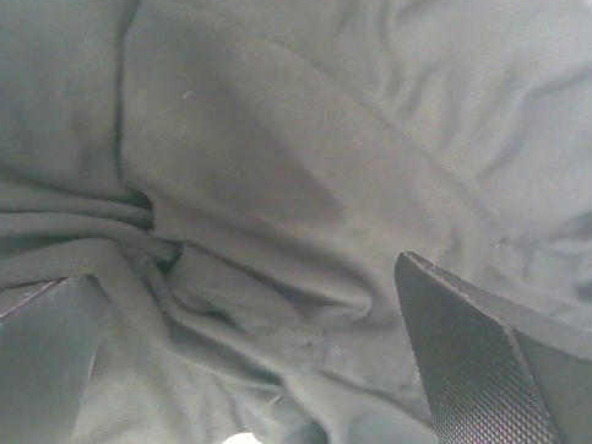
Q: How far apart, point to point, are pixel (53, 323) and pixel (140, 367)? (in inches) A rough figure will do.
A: 3 in
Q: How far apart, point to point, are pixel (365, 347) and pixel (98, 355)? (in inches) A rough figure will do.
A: 4 in
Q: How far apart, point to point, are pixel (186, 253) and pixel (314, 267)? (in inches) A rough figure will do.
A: 2 in
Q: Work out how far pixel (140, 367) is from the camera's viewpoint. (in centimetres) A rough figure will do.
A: 17 cm
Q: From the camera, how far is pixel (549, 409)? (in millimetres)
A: 76 mm
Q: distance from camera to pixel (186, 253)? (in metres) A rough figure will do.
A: 0.17 m
